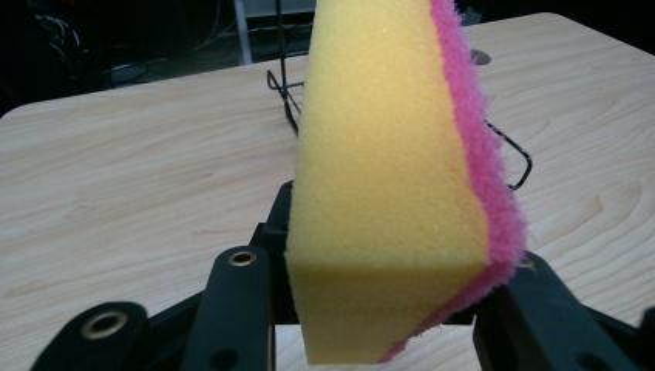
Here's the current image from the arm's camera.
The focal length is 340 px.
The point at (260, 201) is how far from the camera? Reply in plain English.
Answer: That's 27.5cm.
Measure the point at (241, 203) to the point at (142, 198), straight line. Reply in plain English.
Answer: About 8.1cm.
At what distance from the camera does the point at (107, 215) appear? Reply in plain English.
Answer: Roughly 26.0cm from the viewpoint.
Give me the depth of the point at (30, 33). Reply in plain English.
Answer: Somewhere near 104.7cm.
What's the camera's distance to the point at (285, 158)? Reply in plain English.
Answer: Somewhere near 31.0cm.
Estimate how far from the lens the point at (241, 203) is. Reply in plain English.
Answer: It's about 27.3cm away.
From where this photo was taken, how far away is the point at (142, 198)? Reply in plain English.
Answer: 27.3cm or so.
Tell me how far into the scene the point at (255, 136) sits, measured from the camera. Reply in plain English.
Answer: Around 32.9cm.
